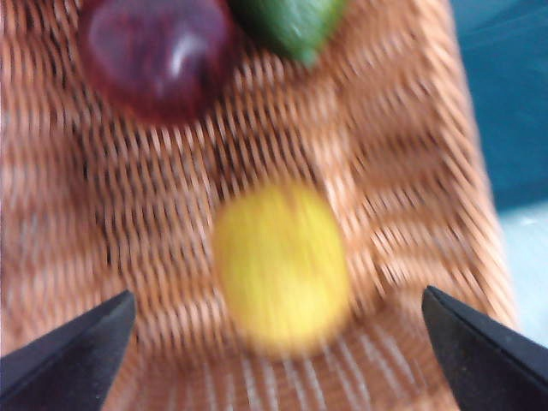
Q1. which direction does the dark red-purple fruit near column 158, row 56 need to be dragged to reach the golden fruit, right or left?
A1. right

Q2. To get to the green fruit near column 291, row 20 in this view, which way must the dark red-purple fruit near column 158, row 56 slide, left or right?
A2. right

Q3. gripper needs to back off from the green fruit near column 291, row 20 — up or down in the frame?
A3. down

